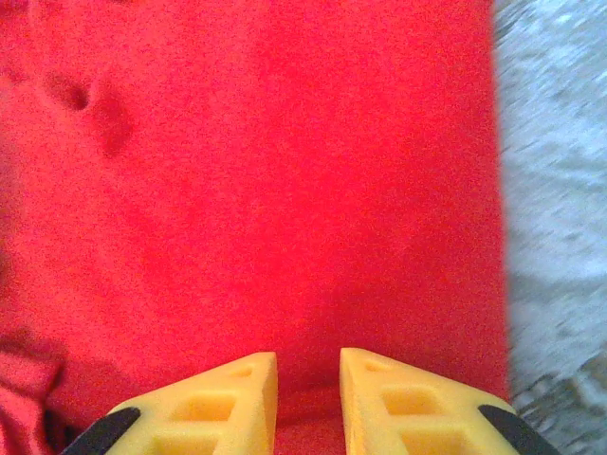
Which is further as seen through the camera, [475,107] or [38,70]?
[38,70]

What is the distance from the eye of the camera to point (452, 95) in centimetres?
9.7

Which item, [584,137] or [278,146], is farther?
[278,146]

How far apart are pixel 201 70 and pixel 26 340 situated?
150 millimetres

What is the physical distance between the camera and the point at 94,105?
0.508 feet

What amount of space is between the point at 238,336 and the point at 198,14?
123 millimetres

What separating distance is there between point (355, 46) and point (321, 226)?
55mm

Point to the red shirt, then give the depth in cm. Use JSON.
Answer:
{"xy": [266, 190], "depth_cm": 12.0}

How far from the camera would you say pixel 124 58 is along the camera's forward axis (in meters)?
0.159

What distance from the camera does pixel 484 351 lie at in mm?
89

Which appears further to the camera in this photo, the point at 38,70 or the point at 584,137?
the point at 38,70

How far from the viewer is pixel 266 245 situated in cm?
11.8

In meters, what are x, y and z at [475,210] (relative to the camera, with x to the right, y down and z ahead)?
(0.043, -0.004, 0.093)

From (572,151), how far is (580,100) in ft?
0.040

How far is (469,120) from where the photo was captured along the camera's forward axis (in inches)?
3.75

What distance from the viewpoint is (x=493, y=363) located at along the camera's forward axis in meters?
0.088

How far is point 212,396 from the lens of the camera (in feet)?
0.233

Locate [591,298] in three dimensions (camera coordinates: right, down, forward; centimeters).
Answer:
(6.4, 1.6, 8.1)
